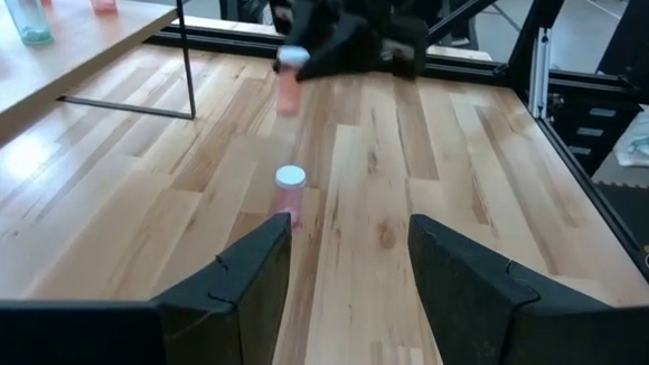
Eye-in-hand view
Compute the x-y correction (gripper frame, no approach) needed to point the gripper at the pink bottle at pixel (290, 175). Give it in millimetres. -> It's 41 mm left and 62 mm down in the gripper's frame.
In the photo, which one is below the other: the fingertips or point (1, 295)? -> Point (1, 295) appears below the fingertips in the photo.
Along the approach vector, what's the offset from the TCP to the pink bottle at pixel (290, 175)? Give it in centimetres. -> 20.9 cm or so.
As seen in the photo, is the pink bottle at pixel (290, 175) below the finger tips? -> No.
